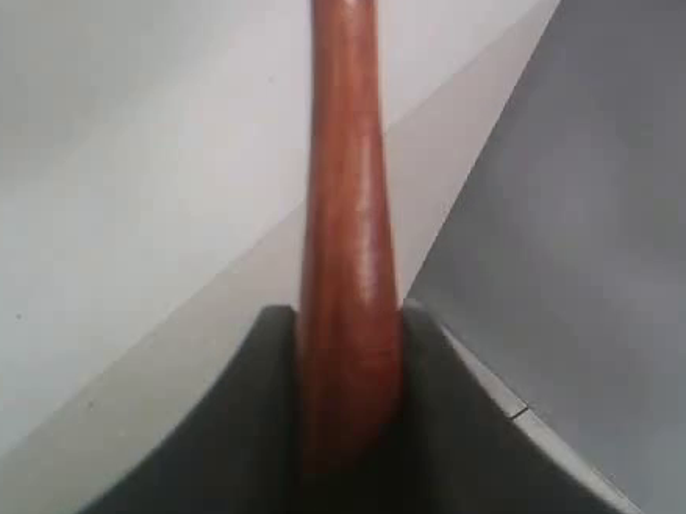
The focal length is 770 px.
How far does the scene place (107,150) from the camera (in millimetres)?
287

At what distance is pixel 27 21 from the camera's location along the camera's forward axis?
21.6 cm

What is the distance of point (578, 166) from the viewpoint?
0.899m

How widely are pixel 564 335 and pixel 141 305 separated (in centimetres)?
71.2

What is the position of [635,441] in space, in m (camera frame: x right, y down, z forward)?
(0.370, 0.232, 1.003)

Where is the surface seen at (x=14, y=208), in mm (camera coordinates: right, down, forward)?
(-114, -17, 269)

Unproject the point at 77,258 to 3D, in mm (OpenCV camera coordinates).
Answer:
(-110, 0, 323)

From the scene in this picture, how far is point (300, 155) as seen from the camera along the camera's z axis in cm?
43.4

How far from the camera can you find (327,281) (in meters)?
0.100

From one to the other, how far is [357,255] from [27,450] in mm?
367

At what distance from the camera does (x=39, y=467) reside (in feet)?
1.445

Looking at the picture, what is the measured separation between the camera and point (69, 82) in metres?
0.247

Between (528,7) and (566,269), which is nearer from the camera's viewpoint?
(528,7)

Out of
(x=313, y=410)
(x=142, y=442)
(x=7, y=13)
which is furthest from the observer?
(x=142, y=442)

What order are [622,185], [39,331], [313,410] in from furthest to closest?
[622,185] > [39,331] > [313,410]

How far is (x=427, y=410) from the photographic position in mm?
89

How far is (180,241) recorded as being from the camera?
38.6 centimetres

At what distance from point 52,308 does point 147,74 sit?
0.118 metres

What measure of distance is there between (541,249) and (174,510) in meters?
0.929

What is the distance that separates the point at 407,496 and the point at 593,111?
0.863 meters

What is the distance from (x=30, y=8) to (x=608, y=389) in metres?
0.919

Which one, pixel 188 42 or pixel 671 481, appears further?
pixel 671 481

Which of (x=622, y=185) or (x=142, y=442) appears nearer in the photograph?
(x=142, y=442)
